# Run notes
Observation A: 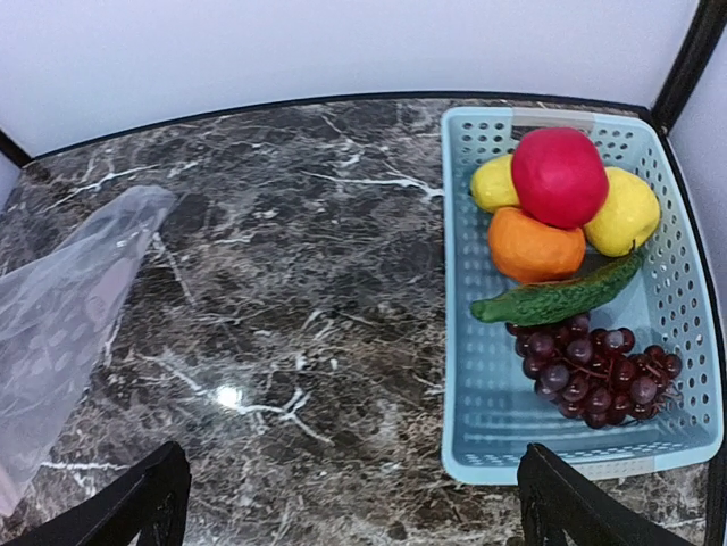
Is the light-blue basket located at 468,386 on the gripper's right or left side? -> right
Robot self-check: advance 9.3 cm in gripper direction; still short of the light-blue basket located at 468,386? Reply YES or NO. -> YES
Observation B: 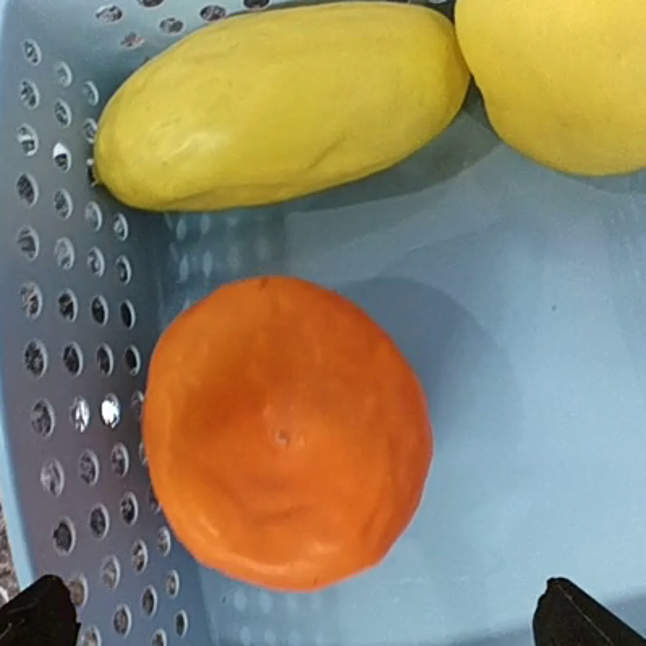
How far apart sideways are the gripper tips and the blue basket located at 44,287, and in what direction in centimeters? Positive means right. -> -7
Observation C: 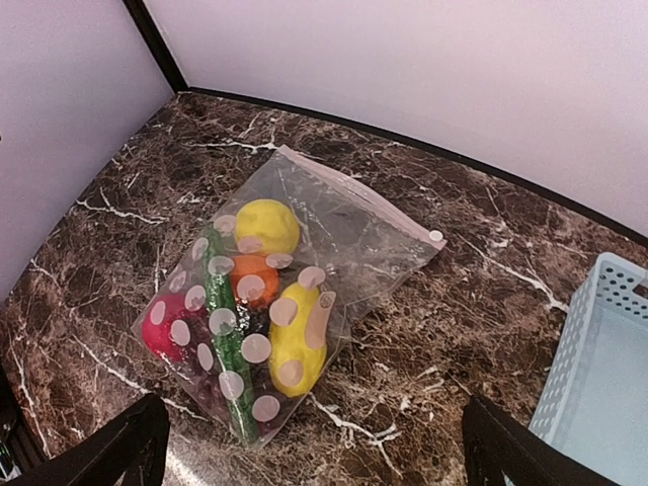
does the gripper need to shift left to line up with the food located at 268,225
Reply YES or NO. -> YES
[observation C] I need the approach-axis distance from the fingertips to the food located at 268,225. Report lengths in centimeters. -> 29
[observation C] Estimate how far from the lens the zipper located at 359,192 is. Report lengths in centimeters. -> 46
